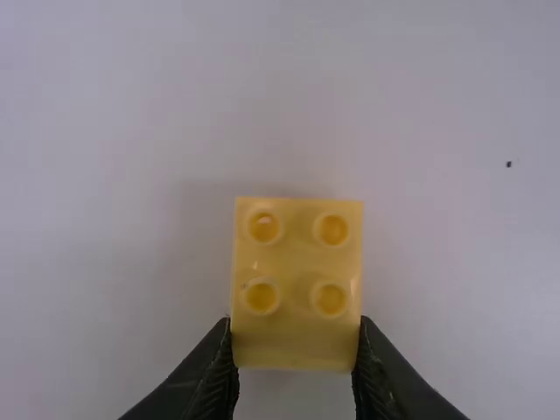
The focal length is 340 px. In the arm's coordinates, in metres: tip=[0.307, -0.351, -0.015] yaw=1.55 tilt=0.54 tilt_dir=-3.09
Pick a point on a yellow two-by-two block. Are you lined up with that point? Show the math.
Yellow two-by-two block: pixel (297, 284)
Going straight down, the gripper lands at: (289, 337)
Error right in the image ~ 0.003 m
Error up in the image ~ 0.016 m
Image right, in the arm's axes = (cos(yaw), sin(yaw)) = (cos(1.55), sin(1.55)) = (0.021, 1.000)
Image up, in the arm's axes = (-sin(yaw), cos(yaw)) = (-1.000, 0.021)
Move = error right * image right + error up * image up = 0.003 * (0.021, 1.000) + 0.016 * (-1.000, 0.021) = (-0.016, 0.003) m
Target = tip + move = (0.307, -0.351) + (-0.016, 0.003) = (0.291, -0.348) m
Distance to move = sqrt((-0.016)**2 + 0.003**2) = 0.016 m
Lined up (within 0.02 m)? 0.016 < 0.02, so yes
